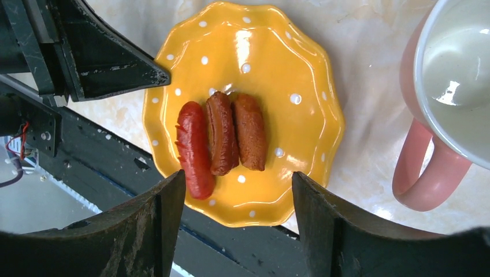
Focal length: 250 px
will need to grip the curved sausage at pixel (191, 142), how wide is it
27 millimeters
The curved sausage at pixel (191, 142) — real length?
90 millimeters
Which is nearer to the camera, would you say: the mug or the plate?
the mug
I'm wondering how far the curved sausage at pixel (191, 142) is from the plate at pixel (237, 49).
91 millimeters
